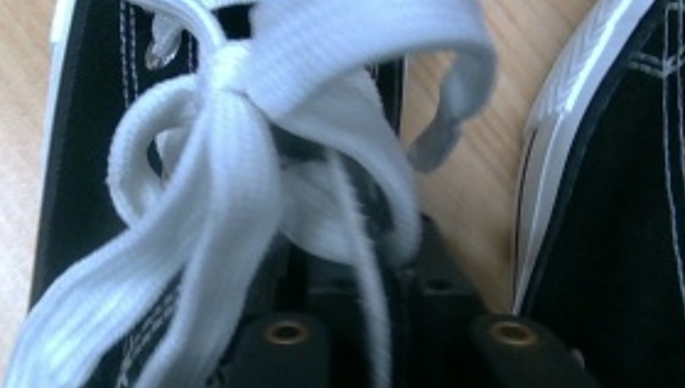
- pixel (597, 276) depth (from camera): 115 mm.
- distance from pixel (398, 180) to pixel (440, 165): 73 mm.
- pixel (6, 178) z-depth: 141 mm.
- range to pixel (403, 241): 93 mm.
